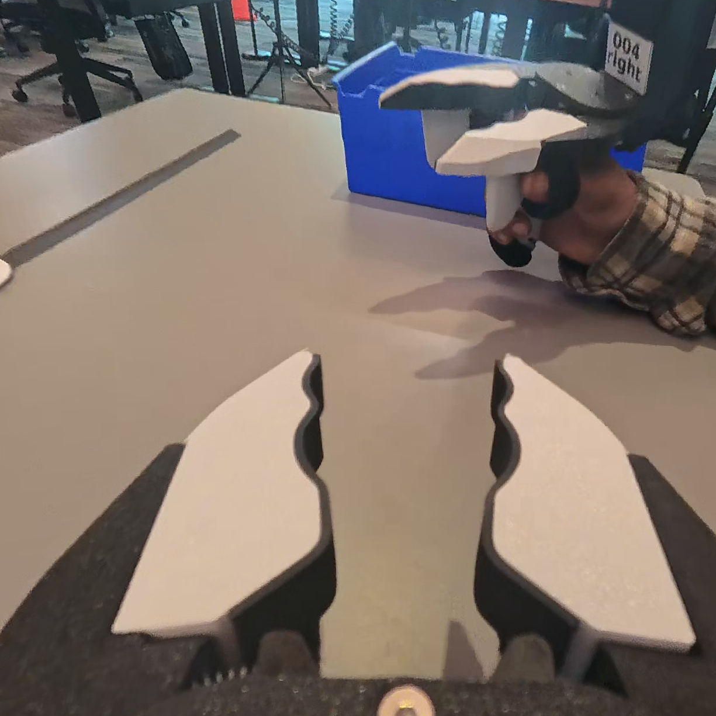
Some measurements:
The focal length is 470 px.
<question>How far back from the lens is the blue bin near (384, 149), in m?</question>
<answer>0.476 m.</answer>
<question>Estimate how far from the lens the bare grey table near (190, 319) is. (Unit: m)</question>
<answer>0.353 m.</answer>
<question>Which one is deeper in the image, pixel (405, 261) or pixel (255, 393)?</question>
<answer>Pixel (405, 261).</answer>
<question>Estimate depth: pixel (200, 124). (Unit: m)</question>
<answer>0.667 m.</answer>
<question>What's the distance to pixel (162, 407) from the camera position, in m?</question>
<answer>0.289 m.</answer>
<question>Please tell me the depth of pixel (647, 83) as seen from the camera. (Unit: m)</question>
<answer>0.275 m.</answer>
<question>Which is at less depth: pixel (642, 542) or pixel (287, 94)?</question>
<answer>Pixel (642, 542).</answer>
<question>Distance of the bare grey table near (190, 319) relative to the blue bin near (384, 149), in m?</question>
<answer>0.258 m.</answer>
